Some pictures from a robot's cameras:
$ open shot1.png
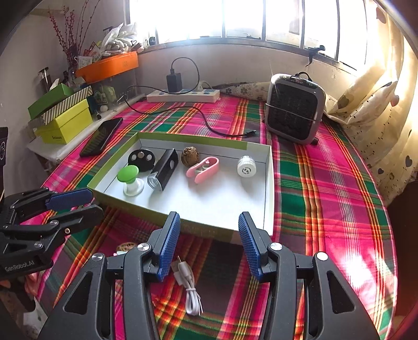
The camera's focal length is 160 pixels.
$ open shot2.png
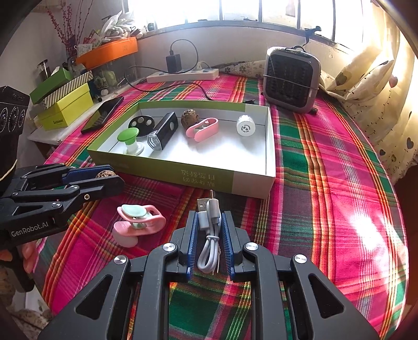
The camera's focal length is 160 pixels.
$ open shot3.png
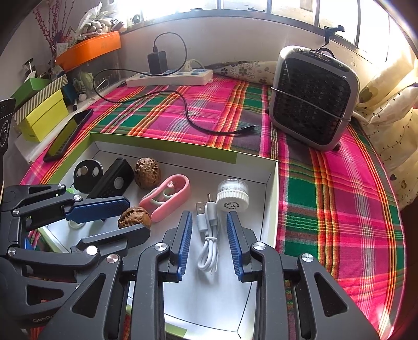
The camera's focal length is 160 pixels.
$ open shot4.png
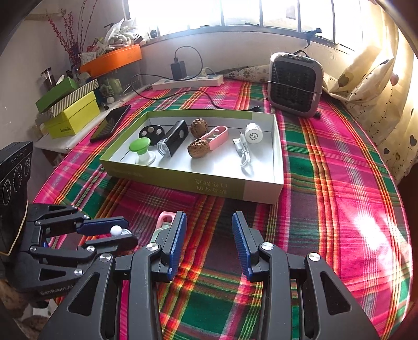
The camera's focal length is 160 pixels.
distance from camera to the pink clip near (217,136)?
Approximately 22.8cm

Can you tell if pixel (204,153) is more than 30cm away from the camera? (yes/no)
No

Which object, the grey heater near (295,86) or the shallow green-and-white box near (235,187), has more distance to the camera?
The grey heater

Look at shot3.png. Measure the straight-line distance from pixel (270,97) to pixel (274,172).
Approximately 25.8cm

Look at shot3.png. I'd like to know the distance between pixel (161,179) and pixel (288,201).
Approximately 13.3cm

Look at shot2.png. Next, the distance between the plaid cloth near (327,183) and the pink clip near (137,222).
Approximately 21.4cm

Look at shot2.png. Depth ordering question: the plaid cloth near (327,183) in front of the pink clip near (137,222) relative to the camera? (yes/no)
No

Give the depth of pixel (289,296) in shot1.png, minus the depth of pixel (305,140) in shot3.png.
-14.8cm

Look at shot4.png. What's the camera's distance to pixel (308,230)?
Approximately 13.7cm

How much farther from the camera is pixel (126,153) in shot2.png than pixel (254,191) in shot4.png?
6.1cm

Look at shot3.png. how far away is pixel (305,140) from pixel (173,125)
Approximately 19.3cm

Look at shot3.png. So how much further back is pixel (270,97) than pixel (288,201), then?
Approximately 16.2cm

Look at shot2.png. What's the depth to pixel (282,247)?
Approximately 12.3cm

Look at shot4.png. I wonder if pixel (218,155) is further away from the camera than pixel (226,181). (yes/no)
Yes

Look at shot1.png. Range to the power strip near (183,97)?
Approximately 47.3cm

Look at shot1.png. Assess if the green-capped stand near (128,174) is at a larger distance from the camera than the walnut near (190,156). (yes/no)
No

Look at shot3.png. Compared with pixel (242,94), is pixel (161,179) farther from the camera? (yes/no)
No

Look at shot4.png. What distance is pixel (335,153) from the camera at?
Approximately 20.8cm

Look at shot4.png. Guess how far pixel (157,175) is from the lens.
Approximately 18.0cm

